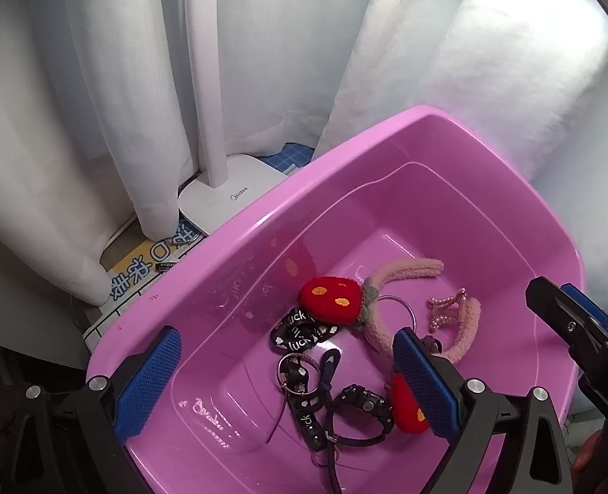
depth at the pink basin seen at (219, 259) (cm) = 11.5
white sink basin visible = No
